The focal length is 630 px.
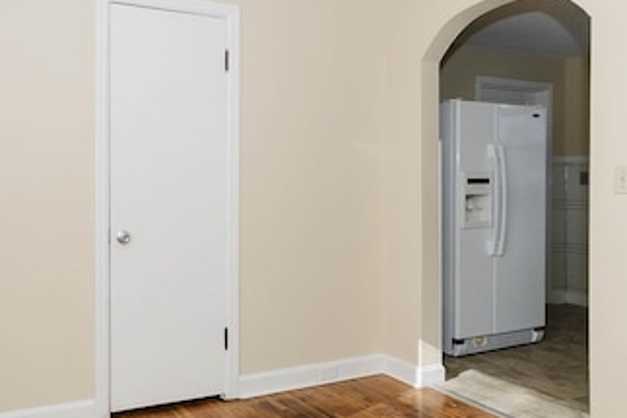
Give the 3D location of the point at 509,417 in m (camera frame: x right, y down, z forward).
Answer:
(1.02, 1.08, 3.46)

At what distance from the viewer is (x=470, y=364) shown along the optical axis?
440 cm

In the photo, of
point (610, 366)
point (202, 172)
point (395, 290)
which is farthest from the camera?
point (395, 290)

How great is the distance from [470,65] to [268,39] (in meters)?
2.80

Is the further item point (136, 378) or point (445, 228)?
point (445, 228)

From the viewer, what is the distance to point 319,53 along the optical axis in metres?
3.91

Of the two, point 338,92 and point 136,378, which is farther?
point 338,92

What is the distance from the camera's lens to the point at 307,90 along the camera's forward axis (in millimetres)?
3881

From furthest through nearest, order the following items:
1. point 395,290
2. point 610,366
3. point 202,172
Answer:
point 395,290
point 202,172
point 610,366

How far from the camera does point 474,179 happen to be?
15.0ft

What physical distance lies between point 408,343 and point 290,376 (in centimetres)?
77

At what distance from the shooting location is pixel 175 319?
3.49 metres

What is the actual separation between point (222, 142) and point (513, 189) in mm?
2346

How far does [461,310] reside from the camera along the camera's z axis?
4.51 meters

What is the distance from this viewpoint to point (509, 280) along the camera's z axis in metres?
4.77

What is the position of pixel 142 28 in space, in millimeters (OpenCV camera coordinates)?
(-922, -974, 3293)

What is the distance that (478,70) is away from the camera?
5.96 metres

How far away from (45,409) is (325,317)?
1695 millimetres

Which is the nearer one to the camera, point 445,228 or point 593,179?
point 593,179

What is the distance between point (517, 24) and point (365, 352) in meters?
2.91

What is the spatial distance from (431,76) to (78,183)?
2.21m

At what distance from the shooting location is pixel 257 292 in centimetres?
376

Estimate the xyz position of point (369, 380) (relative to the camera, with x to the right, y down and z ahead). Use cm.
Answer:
(34, 107, 408)
